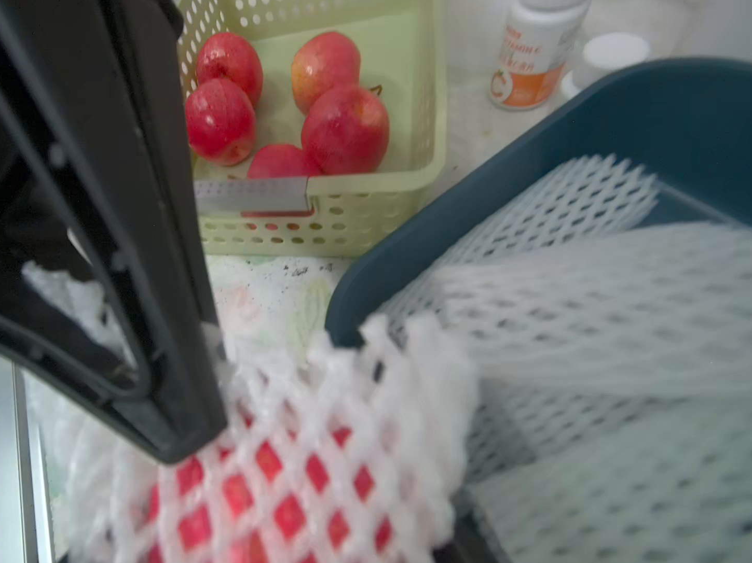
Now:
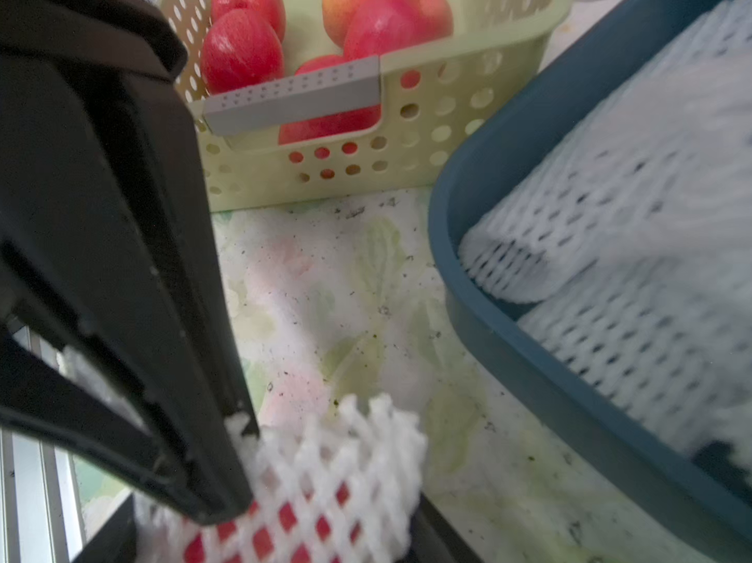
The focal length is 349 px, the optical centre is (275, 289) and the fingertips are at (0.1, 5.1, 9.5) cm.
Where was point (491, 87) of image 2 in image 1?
[395, 206]
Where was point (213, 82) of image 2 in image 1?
[193, 138]
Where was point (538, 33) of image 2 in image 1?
[417, 187]
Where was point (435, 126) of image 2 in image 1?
[358, 222]
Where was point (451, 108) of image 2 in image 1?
[368, 214]
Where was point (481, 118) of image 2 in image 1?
[390, 225]
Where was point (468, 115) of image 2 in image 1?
[382, 220]
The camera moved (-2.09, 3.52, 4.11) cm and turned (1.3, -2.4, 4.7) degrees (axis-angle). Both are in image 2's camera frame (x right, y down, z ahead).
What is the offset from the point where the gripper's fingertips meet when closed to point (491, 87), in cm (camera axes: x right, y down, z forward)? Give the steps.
Same point in image 1: (395, 206)
Lens distortion: small
With the camera's turn undone = (395, 206) rotated by (-1.3, 2.4, -4.7) degrees = (404, 203)
Shift in y = 203 - 87 = 116 px
Pixels from centre = 203 - 289 = -86 px
Depth = (focal length * move down - pixels from centre * move ahead) / shift = (349 * 3.52 - (-86) * 4.11) / 116 = (1228.48 - (-353.46)) / 116 = 1581.94 / 116 = 13.6 cm
Right of the camera ~ 8.4 cm
Down from the camera ~ -7.4 cm
Offset = (right, down, depth) - fingertips = (8.4, -7.4, 13.6) - (0.1, 5.1, 9.5) = (8.3, -12.5, 4.1) cm
Between the fingers? no
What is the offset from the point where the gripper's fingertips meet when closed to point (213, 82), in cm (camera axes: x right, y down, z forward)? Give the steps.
Same point in image 1: (193, 138)
Lens distortion: small
With the camera's turn undone = (193, 138) rotated by (-1.3, 2.4, -4.7) degrees = (197, 155)
Shift in y = 155 - 82 = 73 px
Pixels from centre = 155 - 289 = -134 px
Depth = (focal length * move down - pixels from centre * move ahead) / shift = (349 * 3.52 - (-134) * 4.11) / 73 = (1228.48 - (-550.74)) / 73 = 1779.22 / 73 = 24.4 cm
Right of the camera ~ -4.4 cm
Down from the camera ~ -13.6 cm
Offset = (right, down, depth) - fingertips = (-4.4, -13.6, 24.4) - (0.1, 5.1, 9.5) = (-4.5, -18.7, 14.9) cm
Between the fingers? no
